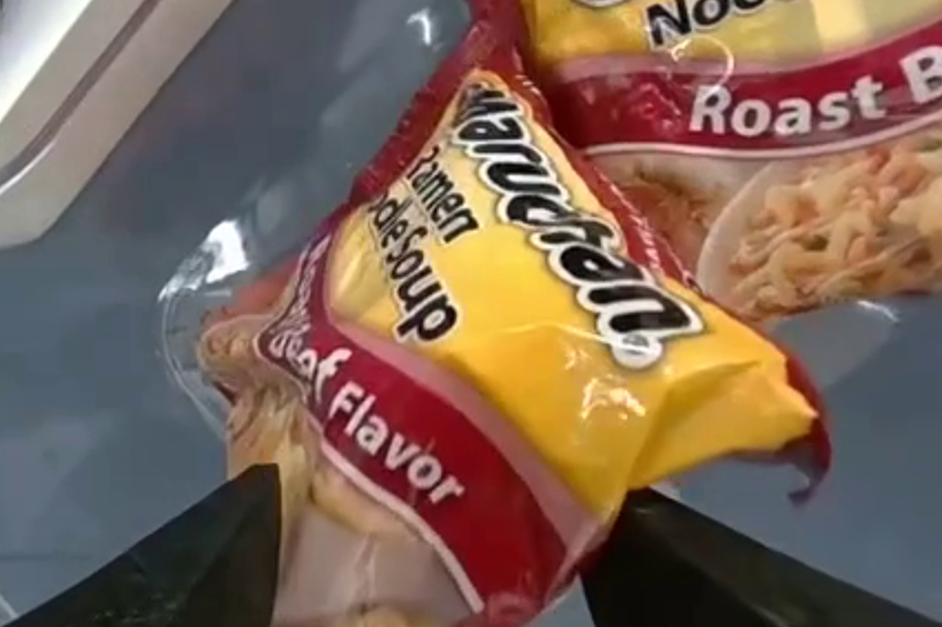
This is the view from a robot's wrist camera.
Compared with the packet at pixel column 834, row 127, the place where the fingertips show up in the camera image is lower.
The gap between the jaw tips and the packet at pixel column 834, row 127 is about 103 mm.
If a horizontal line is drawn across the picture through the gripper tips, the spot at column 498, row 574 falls below it.
